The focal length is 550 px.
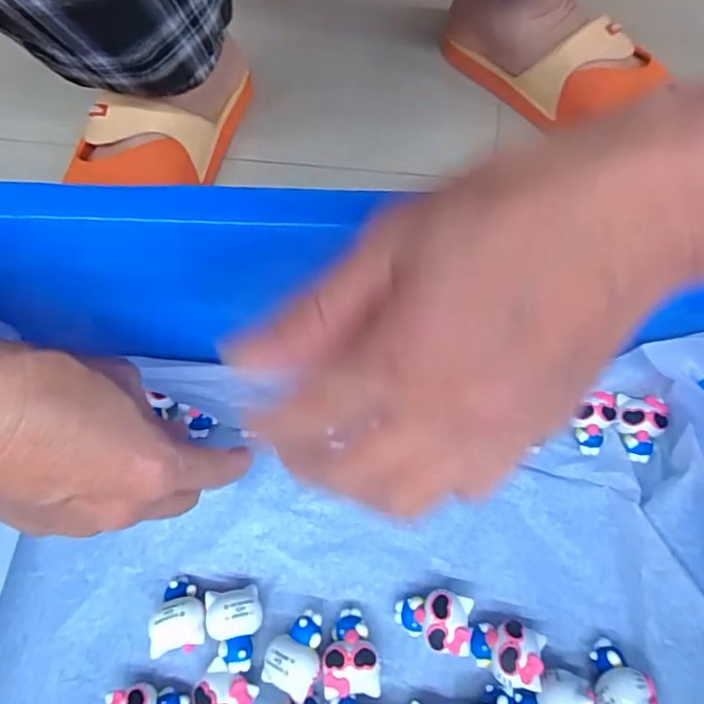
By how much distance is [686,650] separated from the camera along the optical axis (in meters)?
0.25

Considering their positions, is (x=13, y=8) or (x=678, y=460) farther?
(x=678, y=460)

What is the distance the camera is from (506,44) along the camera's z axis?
0.38 meters

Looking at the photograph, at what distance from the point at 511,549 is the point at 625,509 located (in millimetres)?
62

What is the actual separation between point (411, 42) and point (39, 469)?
0.49 m

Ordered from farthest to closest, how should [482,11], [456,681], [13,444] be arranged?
[482,11]
[456,681]
[13,444]

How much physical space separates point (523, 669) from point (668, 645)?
0.07 meters

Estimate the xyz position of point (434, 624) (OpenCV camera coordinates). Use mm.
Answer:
(37, 124, 252)

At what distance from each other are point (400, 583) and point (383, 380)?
0.18m

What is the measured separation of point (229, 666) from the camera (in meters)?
0.25

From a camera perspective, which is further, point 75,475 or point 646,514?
point 646,514

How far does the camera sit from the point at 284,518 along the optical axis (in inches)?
11.47

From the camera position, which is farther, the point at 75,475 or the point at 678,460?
the point at 678,460

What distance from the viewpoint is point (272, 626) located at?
0.892ft

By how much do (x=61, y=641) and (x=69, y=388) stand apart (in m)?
0.16

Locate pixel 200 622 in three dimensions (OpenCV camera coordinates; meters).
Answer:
(-0.071, 0.127, 0.259)

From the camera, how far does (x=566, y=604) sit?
0.895ft

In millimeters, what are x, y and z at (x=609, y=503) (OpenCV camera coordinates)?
(135, 79, 288)

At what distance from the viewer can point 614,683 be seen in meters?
0.24

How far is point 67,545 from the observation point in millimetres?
291

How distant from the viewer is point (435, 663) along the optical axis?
26.1 centimetres

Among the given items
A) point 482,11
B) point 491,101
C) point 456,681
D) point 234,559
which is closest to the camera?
point 456,681

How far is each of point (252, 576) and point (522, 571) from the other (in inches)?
5.39
